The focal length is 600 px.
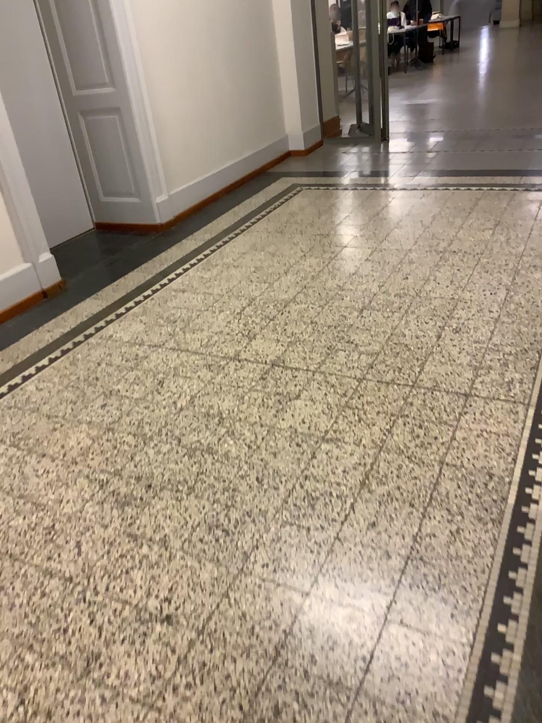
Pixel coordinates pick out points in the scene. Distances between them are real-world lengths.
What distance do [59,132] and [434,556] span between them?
400cm

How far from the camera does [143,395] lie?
248 cm

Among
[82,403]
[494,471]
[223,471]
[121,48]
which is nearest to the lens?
[494,471]

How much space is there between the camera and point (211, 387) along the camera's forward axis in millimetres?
2475

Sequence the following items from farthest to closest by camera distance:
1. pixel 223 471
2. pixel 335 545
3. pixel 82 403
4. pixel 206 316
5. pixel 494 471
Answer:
1. pixel 206 316
2. pixel 82 403
3. pixel 223 471
4. pixel 494 471
5. pixel 335 545

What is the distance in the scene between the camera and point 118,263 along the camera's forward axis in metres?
4.00

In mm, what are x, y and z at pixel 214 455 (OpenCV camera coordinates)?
(-191, 350, 2082)

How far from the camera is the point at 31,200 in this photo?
4008 mm

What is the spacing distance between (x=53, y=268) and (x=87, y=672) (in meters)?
2.74

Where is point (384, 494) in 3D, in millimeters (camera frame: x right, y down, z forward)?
(346, 425, 1816)

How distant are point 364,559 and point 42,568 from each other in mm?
909

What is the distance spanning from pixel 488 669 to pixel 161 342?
202cm

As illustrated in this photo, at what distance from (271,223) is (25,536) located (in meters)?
3.04

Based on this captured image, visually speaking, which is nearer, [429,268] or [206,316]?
[206,316]

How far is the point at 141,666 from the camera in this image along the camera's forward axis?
1408 millimetres

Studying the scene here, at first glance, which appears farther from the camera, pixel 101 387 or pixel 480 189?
pixel 480 189

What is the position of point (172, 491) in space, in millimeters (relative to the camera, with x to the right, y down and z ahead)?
(-315, 445, 1938)

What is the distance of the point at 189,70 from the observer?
15.2ft

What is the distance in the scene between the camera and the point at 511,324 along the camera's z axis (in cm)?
263

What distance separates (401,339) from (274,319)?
0.65 metres

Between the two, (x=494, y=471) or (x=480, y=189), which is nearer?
(x=494, y=471)

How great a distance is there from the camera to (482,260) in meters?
3.33

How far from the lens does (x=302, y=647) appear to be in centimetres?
140
